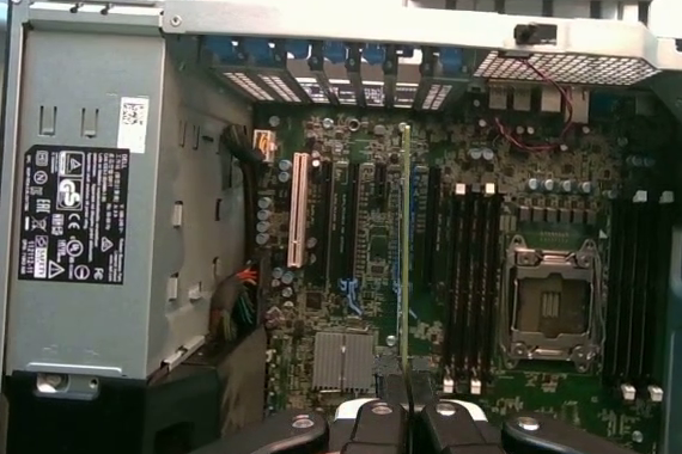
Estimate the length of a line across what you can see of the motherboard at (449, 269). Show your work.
Physical span ≈ 29.2 cm
Edge pixels: (271, 264), (650, 276)
Span in the image = √((650 - 271)² + (276 - 264)²) = 379 px
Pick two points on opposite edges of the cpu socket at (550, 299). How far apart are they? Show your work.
Physical span ≈ 8.3 cm
Edge pixels: (547, 360), (554, 252)
Span in the image = √((554 - 547)² + (360 - 252)²) = 108 px
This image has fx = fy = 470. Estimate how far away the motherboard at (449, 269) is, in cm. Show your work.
Depth = focal length · physical span / span in the image = 470 · 29.2 / 379 = 36.2 cm
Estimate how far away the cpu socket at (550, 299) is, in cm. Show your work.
Depth = focal length · physical span / span in the image = 470 · 8.3 / 108 = 36.1 cm
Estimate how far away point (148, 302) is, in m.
0.22
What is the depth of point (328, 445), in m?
0.09
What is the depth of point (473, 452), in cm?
8.0
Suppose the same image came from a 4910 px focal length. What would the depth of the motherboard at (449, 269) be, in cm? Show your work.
Depth = focal length · physical span / span in the image = 4910 · 29.2 / 379 = 378.3 cm
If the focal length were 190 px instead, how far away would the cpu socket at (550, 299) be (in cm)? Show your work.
Depth = focal length · physical span / span in the image = 190 · 8.3 / 108 = 14.6 cm
